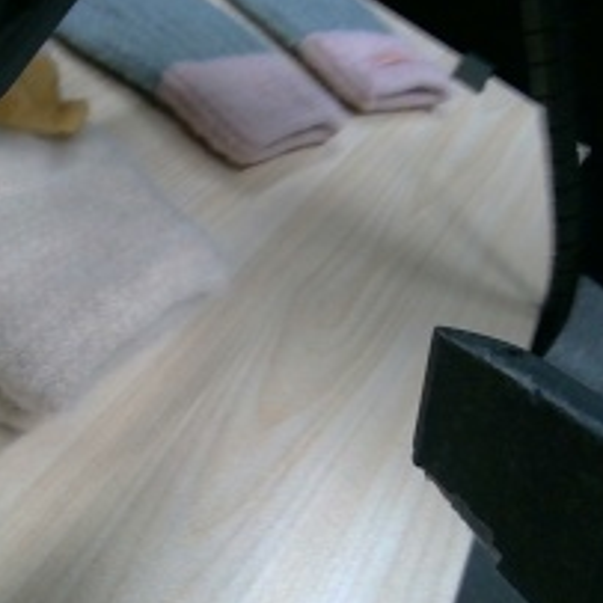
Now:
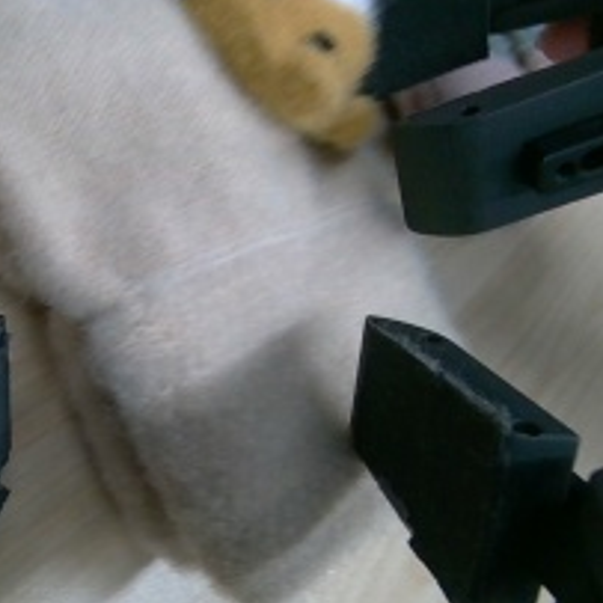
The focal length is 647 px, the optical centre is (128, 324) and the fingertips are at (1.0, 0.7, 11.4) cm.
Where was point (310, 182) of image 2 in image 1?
[46, 159]
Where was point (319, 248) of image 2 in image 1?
[53, 190]
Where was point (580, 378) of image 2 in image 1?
[412, 258]
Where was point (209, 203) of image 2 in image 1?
out of view
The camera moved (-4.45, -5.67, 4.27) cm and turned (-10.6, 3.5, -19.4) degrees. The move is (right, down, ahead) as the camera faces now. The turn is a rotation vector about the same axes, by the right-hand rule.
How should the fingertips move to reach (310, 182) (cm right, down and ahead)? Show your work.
Match in image 1: (46, 159)
Lens distortion: small
Without the rotation = (46, 159) rotated by (10.6, -3.5, 19.4) degrees = (84, -3)
Disparity in x = 84 - 310 = -226 px
Pixels from centre = 84 - 128 = -44 px
Depth = (focal length × move right - pixels from centre × move ahead) / disparity = (647 × (-4.45) - (-44) × 4.27) / (-226) = (-2879.15 - (-187.88)) / (-226) = -2691.27 / (-226) = 11.9 cm
Right of the camera = (x - centre x) × depth / focal length = (310 - 128) × 11.9 / 647 = 3.3 cm
Down from the camera = (y - centre y) × depth / focal length = (182 - 324) × 11.9 / 647 = -2.6 cm
Offset = (right, down, depth) - fingertips = (3.3, -2.6, 11.9) - (1.0, 0.7, 11.4) = (2.3, -3.3, 0.5) cm
Between the fingers? no
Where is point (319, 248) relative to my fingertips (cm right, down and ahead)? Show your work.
Match in image 1: (53, 190)
Lens distortion: small
Without the rotation = (53, 190) rotated by (10.6, -3.5, 19.4) degrees = (81, 34)
Disparity in x = 81 - 319 = -238 px
Pixels from centre = 81 - 128 = -47 px
Depth = (focal length × move right - pixels from centre × move ahead) / disparity = (647 × (-4.45) - (-47) × 4.27) / (-238) = (-2879.15 - (-200.69)) / (-238) = -2678.46 / (-238) = 11.3 cm
Right of the camera = (x - centre x) × depth / focal length = (319 - 128) × 11.3 / 647 = 3.3 cm
Down from the camera = (y - centre y) × depth / focal length = (248 - 324) × 11.3 / 647 = -1.3 cm
Offset = (right, down, depth) - fingertips = (3.3, -1.3, 11.3) - (1.0, 0.7, 11.4) = (2.3, -2.0, -0.1) cm
Between the fingers? no
